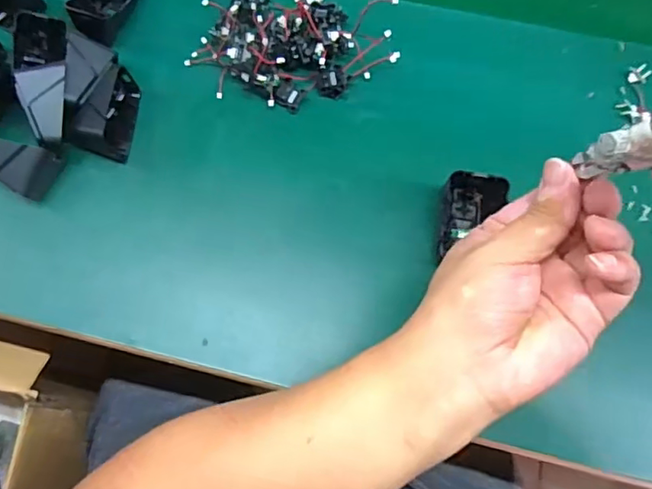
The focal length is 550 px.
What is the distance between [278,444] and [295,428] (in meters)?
0.013

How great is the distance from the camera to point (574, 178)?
12.33 inches

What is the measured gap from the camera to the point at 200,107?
0.451m

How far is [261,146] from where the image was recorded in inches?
17.72

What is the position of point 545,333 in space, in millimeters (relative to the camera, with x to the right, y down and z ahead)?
(110, 45, 317)

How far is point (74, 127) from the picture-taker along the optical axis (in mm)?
395

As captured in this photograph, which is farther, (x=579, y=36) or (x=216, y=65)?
(x=579, y=36)

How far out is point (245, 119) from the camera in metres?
0.452

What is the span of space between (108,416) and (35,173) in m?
0.312

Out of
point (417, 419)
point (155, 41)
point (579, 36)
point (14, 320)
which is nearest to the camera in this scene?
point (417, 419)

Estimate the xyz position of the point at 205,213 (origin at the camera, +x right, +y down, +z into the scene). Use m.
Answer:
(-0.098, -0.025, 0.435)

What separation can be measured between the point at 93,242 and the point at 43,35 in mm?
178

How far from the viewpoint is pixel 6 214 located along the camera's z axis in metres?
0.401

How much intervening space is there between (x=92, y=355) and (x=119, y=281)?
9.58 inches

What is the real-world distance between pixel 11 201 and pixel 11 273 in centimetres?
5.7

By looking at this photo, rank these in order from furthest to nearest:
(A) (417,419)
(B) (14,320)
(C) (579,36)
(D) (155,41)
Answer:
(C) (579,36) → (D) (155,41) → (B) (14,320) → (A) (417,419)

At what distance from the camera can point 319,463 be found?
0.315 meters

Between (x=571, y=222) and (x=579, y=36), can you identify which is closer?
(x=571, y=222)

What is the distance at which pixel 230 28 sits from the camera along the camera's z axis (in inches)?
17.59

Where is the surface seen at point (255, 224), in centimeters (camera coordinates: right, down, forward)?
(-5.8, -1.6, 43.6)

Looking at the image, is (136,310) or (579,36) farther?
(579,36)

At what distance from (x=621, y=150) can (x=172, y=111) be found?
0.332 metres

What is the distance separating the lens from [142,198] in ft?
1.412
